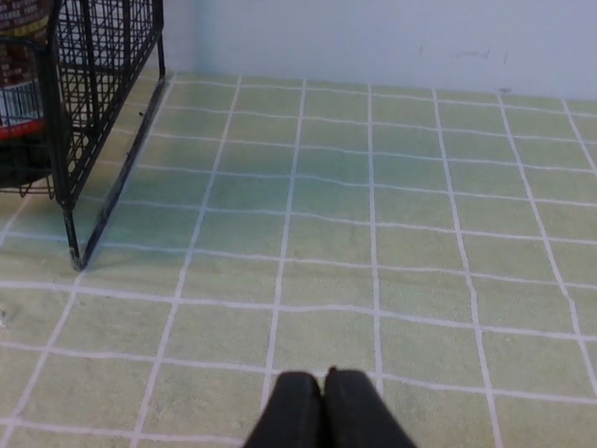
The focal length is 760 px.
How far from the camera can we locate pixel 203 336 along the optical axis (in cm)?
37.6

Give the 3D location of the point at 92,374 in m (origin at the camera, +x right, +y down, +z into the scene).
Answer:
(-0.095, 0.069, 0.352)

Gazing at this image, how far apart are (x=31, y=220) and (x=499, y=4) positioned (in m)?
0.368

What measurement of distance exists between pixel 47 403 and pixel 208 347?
77 mm

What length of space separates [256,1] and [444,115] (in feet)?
0.547

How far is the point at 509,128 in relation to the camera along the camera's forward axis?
57.4 cm

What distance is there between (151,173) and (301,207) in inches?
3.97

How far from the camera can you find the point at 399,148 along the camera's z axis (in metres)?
0.538

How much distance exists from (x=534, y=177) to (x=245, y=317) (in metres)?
0.239

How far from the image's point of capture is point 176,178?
489 mm

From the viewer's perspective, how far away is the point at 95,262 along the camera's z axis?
1.369 feet

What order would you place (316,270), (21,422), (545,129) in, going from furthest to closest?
(545,129) > (316,270) > (21,422)

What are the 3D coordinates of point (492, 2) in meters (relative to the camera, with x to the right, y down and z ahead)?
(0.145, -0.165, 0.574)

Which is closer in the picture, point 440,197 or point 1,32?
point 1,32

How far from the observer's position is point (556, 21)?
580 mm

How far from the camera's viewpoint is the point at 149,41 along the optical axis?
54.5cm

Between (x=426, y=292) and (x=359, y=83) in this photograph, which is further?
(x=359, y=83)

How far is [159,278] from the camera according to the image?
40.9 cm

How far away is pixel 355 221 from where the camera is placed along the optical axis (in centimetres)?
46.4

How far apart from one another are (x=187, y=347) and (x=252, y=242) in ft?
0.295

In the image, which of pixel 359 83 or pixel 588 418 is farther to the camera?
pixel 359 83

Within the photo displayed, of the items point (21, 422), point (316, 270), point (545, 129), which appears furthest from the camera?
point (545, 129)

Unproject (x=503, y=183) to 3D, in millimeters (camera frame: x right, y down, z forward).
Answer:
(136, -27, 510)
